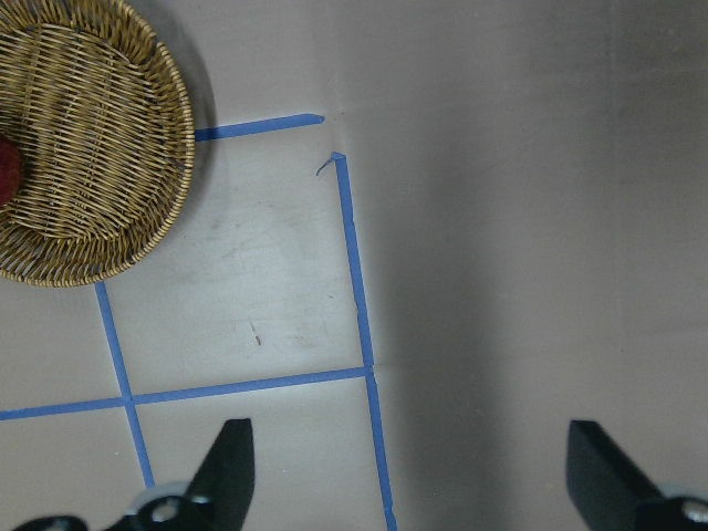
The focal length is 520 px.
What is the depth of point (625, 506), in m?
0.106
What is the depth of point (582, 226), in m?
0.462
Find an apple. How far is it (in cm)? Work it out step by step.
Position in the image: (11, 159)
Endpoints: (11, 142), (11, 199)
Span in pixels = 199 - 142 = 57 px
Actual span ≈ 4.8 cm
Depth = focal length · actual span / span in pixels = 520 · 4.8 / 57 = 43.8 cm
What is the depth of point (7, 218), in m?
0.449
